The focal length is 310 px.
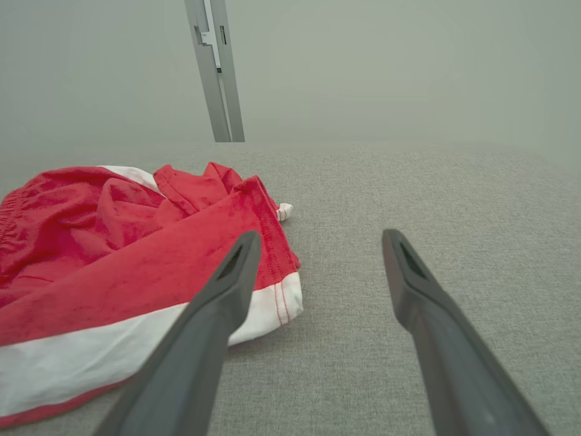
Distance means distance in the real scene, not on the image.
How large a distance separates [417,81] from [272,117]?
338mm

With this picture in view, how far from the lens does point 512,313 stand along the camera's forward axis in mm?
198

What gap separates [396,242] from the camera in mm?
97

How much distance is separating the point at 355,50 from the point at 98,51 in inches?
22.22

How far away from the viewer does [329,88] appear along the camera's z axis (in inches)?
26.83

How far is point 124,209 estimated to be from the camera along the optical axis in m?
0.253

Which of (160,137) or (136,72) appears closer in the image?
(136,72)

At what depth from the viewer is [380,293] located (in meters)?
0.217

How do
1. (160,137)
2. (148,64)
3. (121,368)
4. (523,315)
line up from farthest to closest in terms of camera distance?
(160,137) > (148,64) > (523,315) > (121,368)

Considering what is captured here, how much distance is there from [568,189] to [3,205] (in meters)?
0.567

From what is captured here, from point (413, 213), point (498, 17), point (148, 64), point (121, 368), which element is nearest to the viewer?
point (121, 368)

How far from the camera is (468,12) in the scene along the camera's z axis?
0.570 m

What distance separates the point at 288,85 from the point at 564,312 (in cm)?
64.2

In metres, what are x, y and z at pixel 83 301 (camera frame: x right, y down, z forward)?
(-0.113, 0.046, 0.172)

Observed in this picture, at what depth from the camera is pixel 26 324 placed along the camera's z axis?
166mm

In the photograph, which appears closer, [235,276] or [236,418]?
[235,276]

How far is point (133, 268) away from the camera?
18.3cm

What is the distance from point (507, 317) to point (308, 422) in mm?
147

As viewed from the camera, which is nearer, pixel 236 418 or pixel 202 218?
pixel 236 418

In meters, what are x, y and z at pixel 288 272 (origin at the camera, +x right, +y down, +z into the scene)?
(-0.001, 0.032, 0.183)

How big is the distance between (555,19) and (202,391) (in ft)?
2.814

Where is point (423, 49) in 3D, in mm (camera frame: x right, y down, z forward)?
(280, -354, 618)

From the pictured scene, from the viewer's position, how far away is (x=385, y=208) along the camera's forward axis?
0.297 meters
